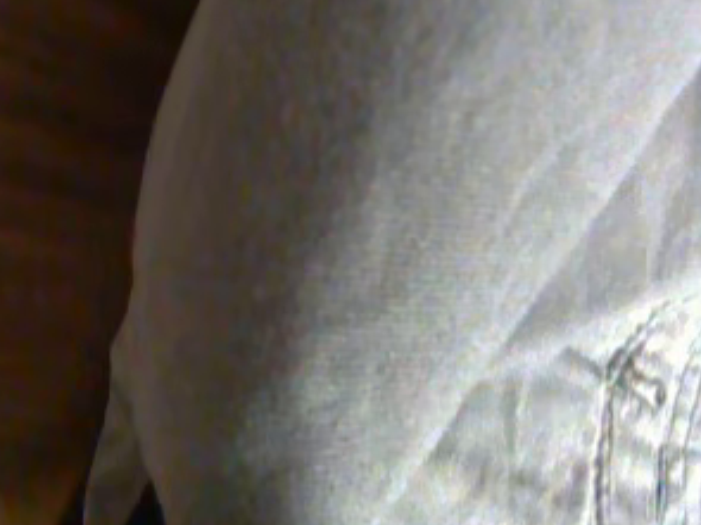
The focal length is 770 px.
Prompt: Distance from the spot at pixel <117, 108> to the spot at pixel <84, 288>?
1. 4.4 centimeters 2. 2.7 centimeters
Response: 2

Prompt: closest to cam between the spot at pixel <17, 72> and the spot at pixel <93, 412>?
1. the spot at pixel <17, 72> 2. the spot at pixel <93, 412>
Response: 1

Prompt: Taking 4.5 centimeters as the threshold, is the spot at pixel <117, 108> beyond it from the camera?
1. No 2. Yes
Response: 2

Prompt: Please report the distance between the lens and the spot at pixel <46, 466>.
1. 11.5 centimeters 2. 18.3 centimeters 3. 29.2 centimeters 4. 7.2 centimeters
Response: 1

Prompt: Quick check: how far is the spot at pixel <17, 72> from the spot at pixel <93, 412>?
1. 5.4 centimeters 2. 1.9 centimeters 3. 8.9 centimeters 4. 3.2 centimeters
Response: 1

Prompt: please estimate depth for the spot at pixel <179, 41>
1. 7.0 centimeters 2. 4.5 centimeters 3. 11.0 centimeters 4. 2.8 centimeters
Response: 3

Prompt: Estimate depth: the spot at pixel <84, 288>.
1. 24.1 centimeters 2. 11.1 centimeters 3. 5.1 centimeters 4. 52.5 centimeters
Response: 2

Prompt: Work out how far the spot at pixel <100, 262> is from the camera's viewpoint.
1. 6.7 centimeters 2. 11.2 centimeters
Response: 2

